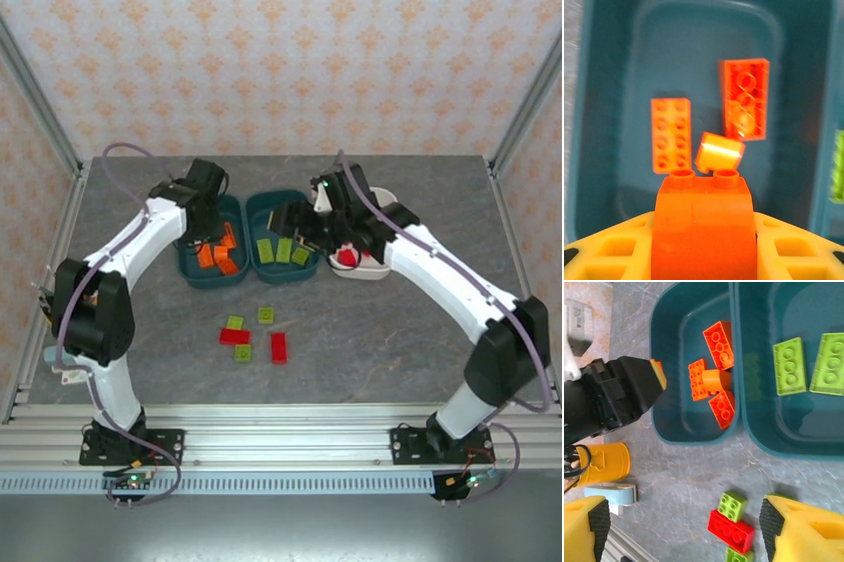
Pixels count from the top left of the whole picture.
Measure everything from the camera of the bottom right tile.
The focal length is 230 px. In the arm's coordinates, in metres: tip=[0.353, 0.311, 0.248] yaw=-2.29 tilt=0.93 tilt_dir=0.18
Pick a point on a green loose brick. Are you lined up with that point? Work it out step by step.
Green loose brick: pixel (732, 506)
Where the gripper would land if it went straight down: (833, 461)
Offset right in the image ≈ -0.119 m
Offset up in the image ≈ -0.069 m
Image right, in the arm's axes = (cos(yaw), sin(yaw)) = (cos(-2.29), sin(-2.29)) = (-0.659, -0.752)
Image up, in the arm's axes = (-sin(yaw), cos(yaw)) = (0.752, -0.659)
Move = offset right × image right + offset up × image up = -0.119 × (-0.659, -0.752) + (-0.069) × (0.752, -0.659) = (0.027, 0.135) m
Goal = tip + move = (0.353, 0.311) + (0.027, 0.135) = (0.380, 0.446) m
Length of the move = √(0.027² + 0.135²) = 0.138 m
Lined up (within 0.02 m)? 0.138 ≥ 0.02, so no
